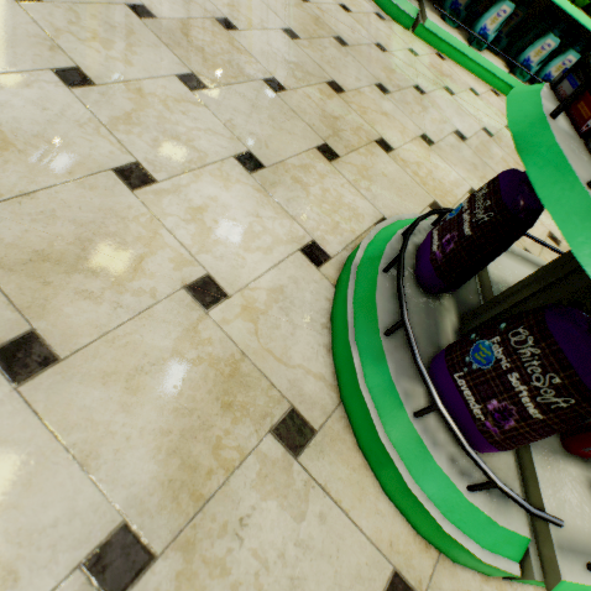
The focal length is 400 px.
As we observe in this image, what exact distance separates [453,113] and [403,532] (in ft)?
8.86

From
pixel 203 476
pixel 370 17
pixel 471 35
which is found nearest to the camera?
pixel 203 476

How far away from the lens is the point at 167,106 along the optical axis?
144 centimetres

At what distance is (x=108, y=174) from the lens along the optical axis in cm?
117

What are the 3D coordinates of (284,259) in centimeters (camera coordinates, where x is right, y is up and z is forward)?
(-3, 12, 131)

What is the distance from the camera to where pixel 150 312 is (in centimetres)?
101

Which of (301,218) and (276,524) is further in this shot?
(301,218)

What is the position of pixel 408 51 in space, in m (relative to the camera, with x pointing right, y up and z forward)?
(0.88, 1.90, 3.03)

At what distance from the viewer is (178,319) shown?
1.03 meters

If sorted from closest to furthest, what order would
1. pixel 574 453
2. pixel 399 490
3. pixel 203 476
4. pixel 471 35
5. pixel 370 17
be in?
pixel 203 476, pixel 399 490, pixel 574 453, pixel 370 17, pixel 471 35

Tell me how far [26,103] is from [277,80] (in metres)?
1.11

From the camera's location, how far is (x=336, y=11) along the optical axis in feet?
9.08

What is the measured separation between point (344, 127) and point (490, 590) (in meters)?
1.86

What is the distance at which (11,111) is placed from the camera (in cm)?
113

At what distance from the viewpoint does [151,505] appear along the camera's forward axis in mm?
800

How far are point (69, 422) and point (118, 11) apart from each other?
1647 millimetres

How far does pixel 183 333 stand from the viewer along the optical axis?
1.02 m

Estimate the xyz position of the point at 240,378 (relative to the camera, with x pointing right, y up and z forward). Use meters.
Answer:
(-0.14, -0.21, 1.02)

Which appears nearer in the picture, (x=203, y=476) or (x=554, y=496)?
(x=203, y=476)

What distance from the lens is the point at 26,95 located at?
119 centimetres

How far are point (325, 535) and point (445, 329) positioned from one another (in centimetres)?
69

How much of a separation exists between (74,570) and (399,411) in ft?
2.45

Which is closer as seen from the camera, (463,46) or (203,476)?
(203,476)
